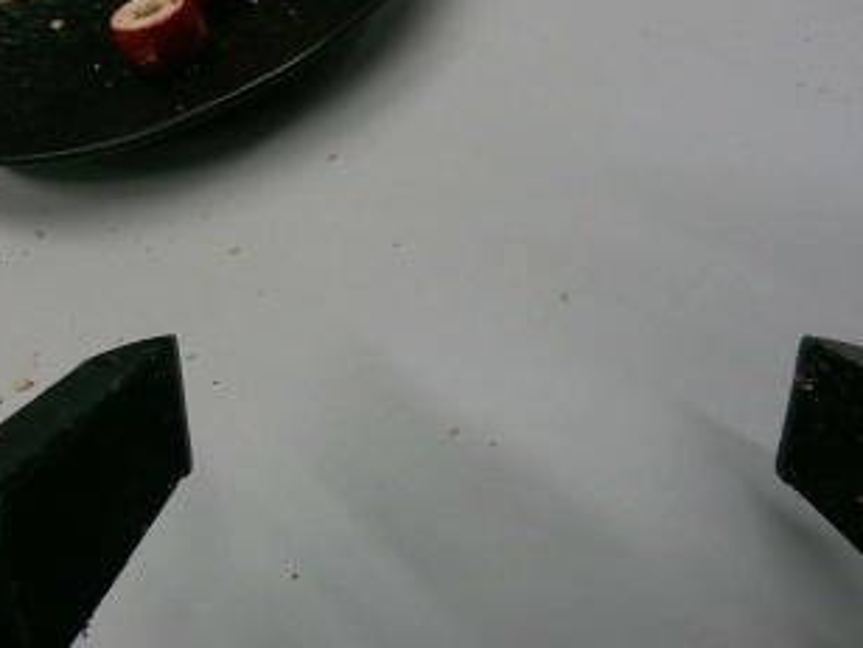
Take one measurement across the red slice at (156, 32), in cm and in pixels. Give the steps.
True size ≈ 2.7 cm
Endpoints: (122, 50), (200, 11)
Apparent size = √((200 − 122)² + (50 − 11)²) = 87 px
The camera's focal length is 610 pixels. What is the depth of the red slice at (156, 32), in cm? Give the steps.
Depth = focal length × true size / apparent size = 610 × 2.7 / 87 = 18.9 cm
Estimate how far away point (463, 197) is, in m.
0.156
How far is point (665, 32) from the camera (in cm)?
17.7
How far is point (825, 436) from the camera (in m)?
0.078
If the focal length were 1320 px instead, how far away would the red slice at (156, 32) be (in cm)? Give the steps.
Depth = focal length × true size / apparent size = 1320 × 2.7 / 87 = 41.0 cm
